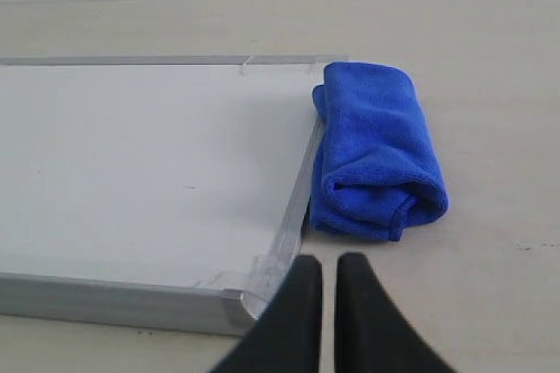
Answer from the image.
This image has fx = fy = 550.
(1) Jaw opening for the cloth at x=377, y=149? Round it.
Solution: 8 cm
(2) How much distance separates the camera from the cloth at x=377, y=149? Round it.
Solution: 37 cm
